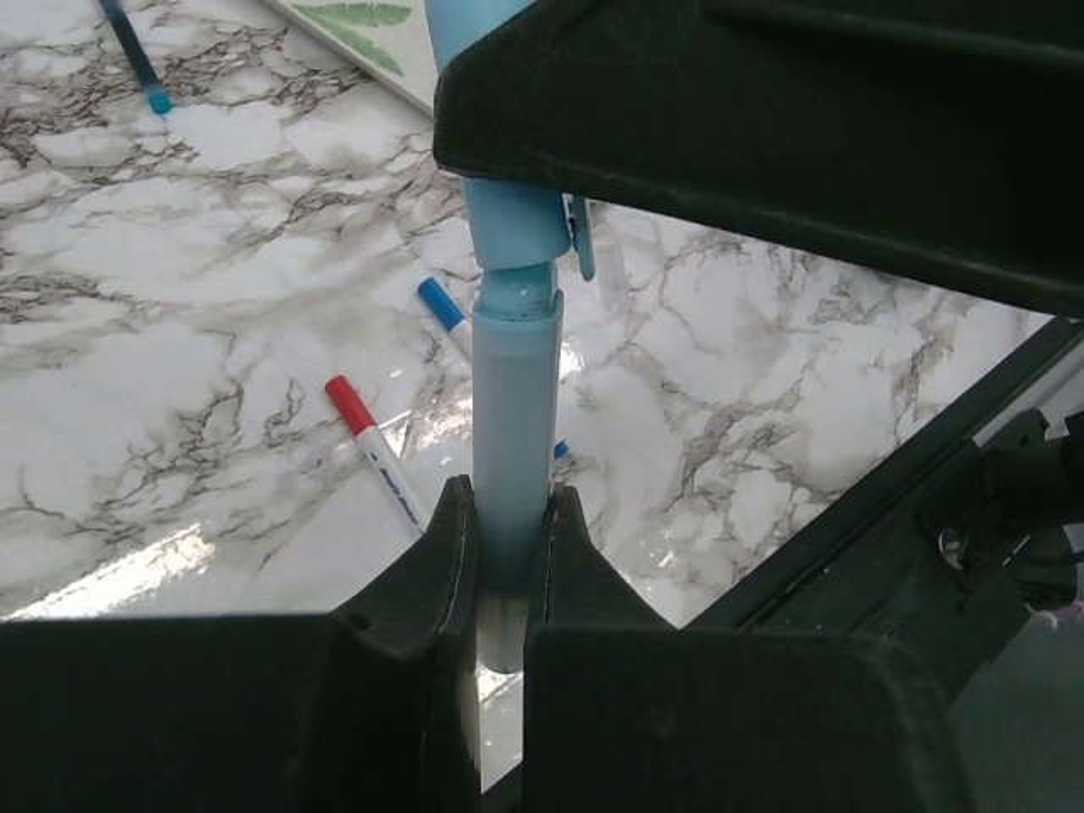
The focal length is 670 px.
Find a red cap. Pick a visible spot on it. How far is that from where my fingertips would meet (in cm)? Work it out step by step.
Where the fingertips would meet: at (518, 498), depth ≈ 14.9 cm
Red cap: at (341, 390), depth ≈ 33.0 cm
Ahead = object depth − fingertip depth = 33.0 − 14.9 = 18.1 cm
Right of the fingertips ≈ -9.6 cm
Down from the fingertips ≈ -3.1 cm
Straight-line distance = √(ahead² + right² + down²) = √(18.1² + (-9.6)² + (-3.1)²) = 20.7 cm
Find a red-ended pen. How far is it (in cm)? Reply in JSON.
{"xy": [370, 441], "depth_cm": 33.0}
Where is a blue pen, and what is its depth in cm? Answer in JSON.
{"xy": [160, 100], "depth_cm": 33.8}
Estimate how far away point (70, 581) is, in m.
0.269
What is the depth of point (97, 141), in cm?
32.5
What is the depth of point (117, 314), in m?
0.306
